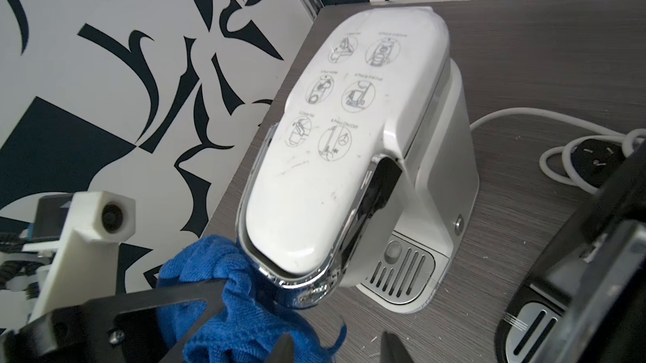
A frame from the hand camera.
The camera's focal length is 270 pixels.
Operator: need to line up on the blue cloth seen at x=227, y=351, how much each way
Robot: Left 6.4 cm; down 5.5 cm
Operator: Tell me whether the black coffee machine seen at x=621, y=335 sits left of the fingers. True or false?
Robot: False
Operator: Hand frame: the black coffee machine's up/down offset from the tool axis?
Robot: Up 1.3 cm
